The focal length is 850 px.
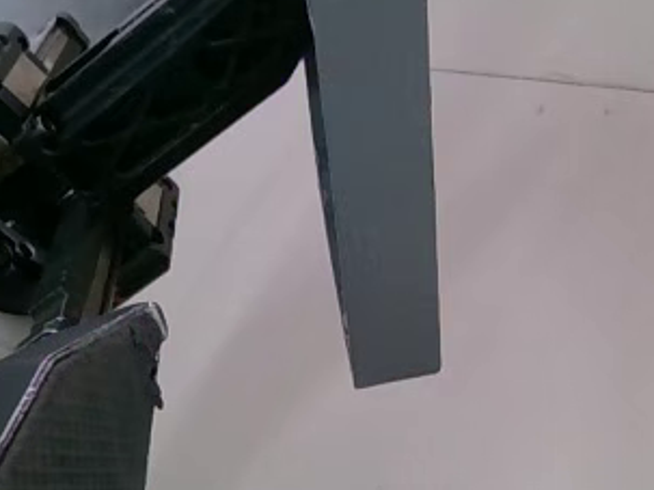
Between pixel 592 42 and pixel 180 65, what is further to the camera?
pixel 592 42

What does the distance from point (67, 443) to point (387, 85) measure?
0.063 m

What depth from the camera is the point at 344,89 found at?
0.115 m

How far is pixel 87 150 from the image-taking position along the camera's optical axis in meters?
0.173

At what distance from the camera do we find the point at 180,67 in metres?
0.165

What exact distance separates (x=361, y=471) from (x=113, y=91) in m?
0.186

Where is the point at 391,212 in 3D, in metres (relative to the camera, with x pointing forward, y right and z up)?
(0.125, 0.010, 0.005)

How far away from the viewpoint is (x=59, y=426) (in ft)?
0.249

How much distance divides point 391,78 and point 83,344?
0.055m

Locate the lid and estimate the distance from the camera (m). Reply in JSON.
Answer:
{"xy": [374, 130], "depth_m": 0.119}

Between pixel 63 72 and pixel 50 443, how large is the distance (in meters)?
0.115

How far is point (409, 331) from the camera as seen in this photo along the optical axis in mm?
137

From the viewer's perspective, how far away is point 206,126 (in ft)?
0.578

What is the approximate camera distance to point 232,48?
0.165 metres

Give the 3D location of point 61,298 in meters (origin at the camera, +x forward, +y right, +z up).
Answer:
(0.152, -0.047, -0.010)

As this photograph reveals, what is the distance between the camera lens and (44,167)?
172 mm
